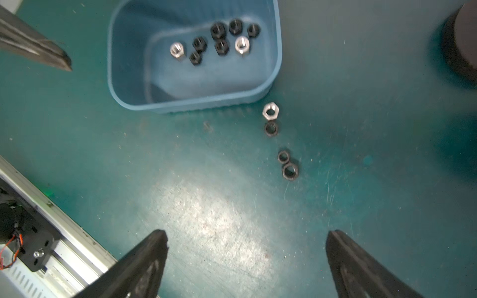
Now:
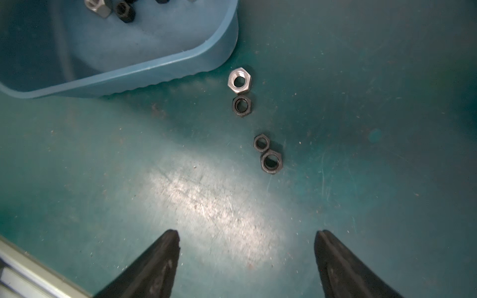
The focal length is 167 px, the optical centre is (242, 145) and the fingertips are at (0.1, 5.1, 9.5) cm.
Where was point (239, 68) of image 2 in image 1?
[271, 103]
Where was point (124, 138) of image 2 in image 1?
[179, 144]
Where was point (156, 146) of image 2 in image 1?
[202, 153]
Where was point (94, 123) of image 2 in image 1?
[158, 131]
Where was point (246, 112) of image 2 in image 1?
[273, 134]
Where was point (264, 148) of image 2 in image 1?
[285, 161]
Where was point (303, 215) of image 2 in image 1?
[311, 216]
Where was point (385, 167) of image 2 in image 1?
[375, 184]
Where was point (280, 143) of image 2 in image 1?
[296, 159]
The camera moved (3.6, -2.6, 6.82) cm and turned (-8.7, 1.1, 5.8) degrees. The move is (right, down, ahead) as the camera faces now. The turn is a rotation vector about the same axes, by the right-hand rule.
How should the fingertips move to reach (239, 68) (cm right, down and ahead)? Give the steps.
Same point in image 1: (271, 103)
Lens distortion: small
Corrected for the turn = (271, 103) rotated by (8.7, -1.1, -5.8) degrees = (263, 72)
Disparity in x = 263 - 239 = 24 px
Pixels from centre = 263 - 242 = 21 px
Depth = (focal length * move right - pixels from centre * move ahead) / disparity = (167 * 3.6 - 21 * 6.82) / 24 = (601.2 - 143.22) / 24 = 457.98 / 24 = 19.1 cm
Right of the camera ~ -0.3 cm
Down from the camera ~ -8.2 cm
Offset = (right, down, depth) - fingertips = (-0.3, -8.2, 19.1) - (0.1, 5.1, 9.5) = (-0.4, -13.3, 9.6) cm
Would closing now pinch that exact spot? no
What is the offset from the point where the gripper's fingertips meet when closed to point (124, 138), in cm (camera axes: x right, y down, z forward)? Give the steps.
Same point in image 1: (179, 144)
Lens distortion: small
Corrected for the turn = (179, 144) rotated by (8.7, -1.1, -5.8) degrees = (174, 125)
Disparity in x = 174 - 124 = 50 px
Pixels from centre = 174 - 242 = -68 px
Depth = (focal length * move right - pixels from centre * move ahead) / disparity = (167 * 3.6 - (-68) * 6.82) / 50 = (601.2 - (-463.76)) / 50 = 1064.96 / 50 = 21.3 cm
Right of the camera = (x - centre x) * depth / focal length = (124 - 242) * 21.3 / 167 = -15.1 cm
Down from the camera = (y - centre y) * depth / focal length = (138 - 145) * 21.3 / 167 = -0.9 cm
Offset = (right, down, depth) - fingertips = (-15.1, -0.9, 21.3) - (0.1, 5.1, 9.5) = (-15.2, -6.0, 11.8) cm
Would closing now pinch that exact spot? no
